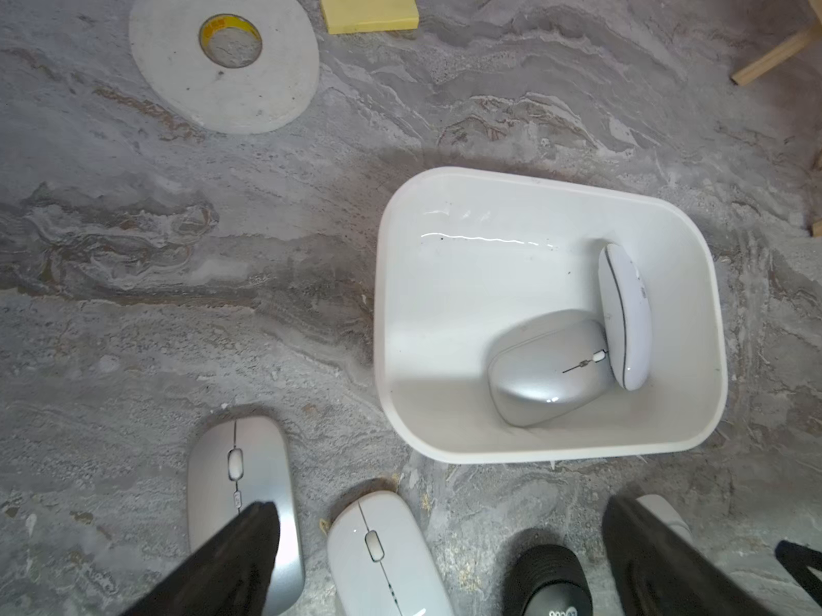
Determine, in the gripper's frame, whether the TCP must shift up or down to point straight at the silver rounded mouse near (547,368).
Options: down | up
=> down
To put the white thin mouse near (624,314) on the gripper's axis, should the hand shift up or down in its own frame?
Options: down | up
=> down
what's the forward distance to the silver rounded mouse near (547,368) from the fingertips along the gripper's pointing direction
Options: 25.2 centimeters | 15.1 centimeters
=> 15.1 centimeters
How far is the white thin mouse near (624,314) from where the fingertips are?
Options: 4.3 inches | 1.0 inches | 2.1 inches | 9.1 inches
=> 9.1 inches
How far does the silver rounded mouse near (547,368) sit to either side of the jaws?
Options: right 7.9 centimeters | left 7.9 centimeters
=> right 7.9 centimeters
